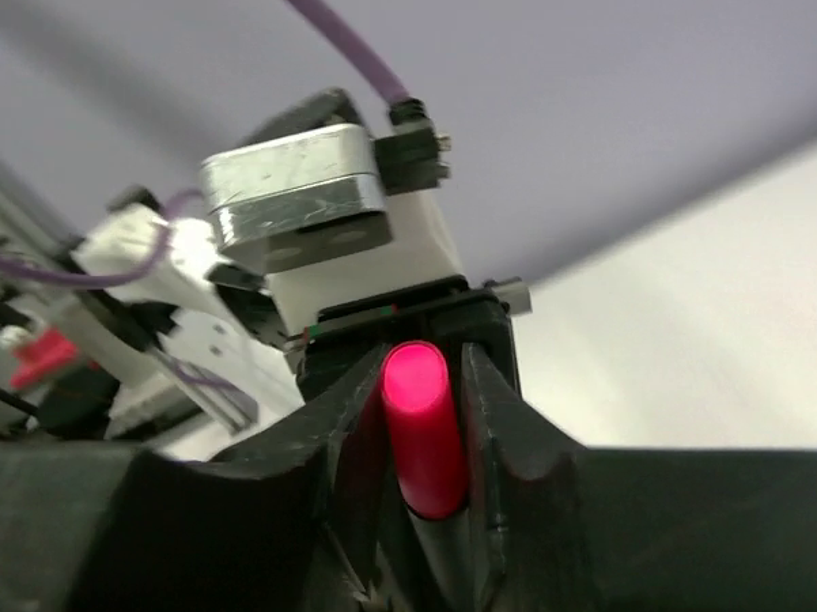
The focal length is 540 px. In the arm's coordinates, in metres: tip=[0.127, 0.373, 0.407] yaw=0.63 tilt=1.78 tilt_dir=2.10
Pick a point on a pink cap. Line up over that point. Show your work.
Pink cap: at (415, 386)
Spot straight below the gripper: (426, 357)
Gap right in the picture ≈ 0.006 m, after correcting for the viewing angle (in raw pixels, the point is left of the landing spot)
Gap up in the picture ≈ -0.026 m
Picture right, in the arm's axes = (cos(yaw), sin(yaw)) = (cos(0.63), sin(0.63)) = (0.808, 0.589)
Picture up, in the arm's axes = (-sin(yaw), cos(yaw)) = (-0.589, 0.808)
Move = gap right × picture right + gap up × picture up = 0.006 × (0.808, 0.589) + (-0.026) × (-0.589, 0.808) = (0.020, -0.017) m
Goal = tip + move = (0.127, 0.373) + (0.020, -0.017) = (0.147, 0.356) m
Length of the move = √(0.020² + (-0.017)²) = 0.026 m
Lined up before the move (within 0.02 m)? 0.026 ≥ 0.02, so no
